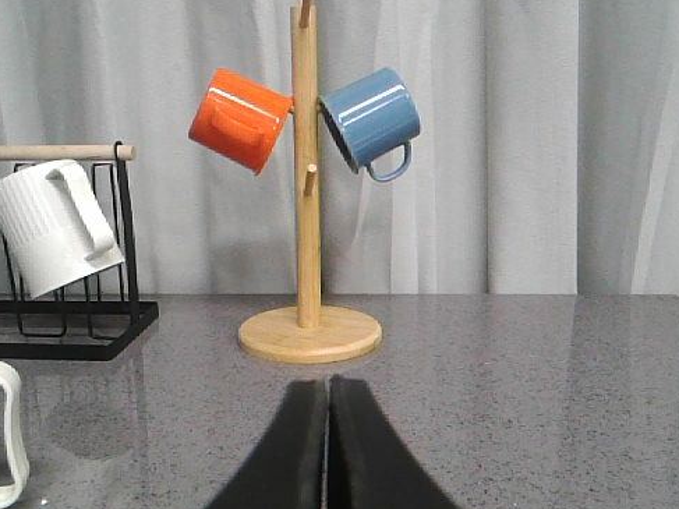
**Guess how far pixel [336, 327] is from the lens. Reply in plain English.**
Pixel [336, 327] has a depth from the camera of 655 mm.

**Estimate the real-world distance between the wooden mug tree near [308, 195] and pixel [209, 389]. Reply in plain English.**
In the real scene, the wooden mug tree near [308, 195] and pixel [209, 389] are separated by 201 mm, point to point.

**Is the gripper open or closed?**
Closed

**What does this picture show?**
An orange mug and a blue mug hang on a wooden stand on a speckled grey surface, with white mugs and a black wire rack to the left, a pale curtain behind, and dark gripper fingers at the bottom.

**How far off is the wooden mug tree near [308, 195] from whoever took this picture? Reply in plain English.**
The photo places the wooden mug tree near [308, 195] at a depth of 629 mm.

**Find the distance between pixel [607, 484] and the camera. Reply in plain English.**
The depth of pixel [607, 484] is 399 mm.

